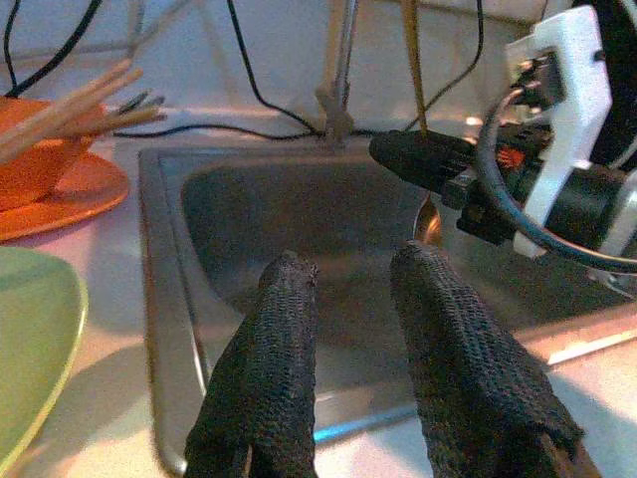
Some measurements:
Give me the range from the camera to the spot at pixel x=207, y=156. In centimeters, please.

Looks like 46.8 cm.

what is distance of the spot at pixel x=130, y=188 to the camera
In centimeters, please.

Somewhere near 37.1 cm.

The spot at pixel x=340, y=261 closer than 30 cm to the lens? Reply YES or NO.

NO.

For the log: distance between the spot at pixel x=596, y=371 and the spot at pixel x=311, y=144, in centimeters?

Approximately 43.1 cm.

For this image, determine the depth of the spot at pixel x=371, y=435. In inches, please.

The depth is 6.6 in.

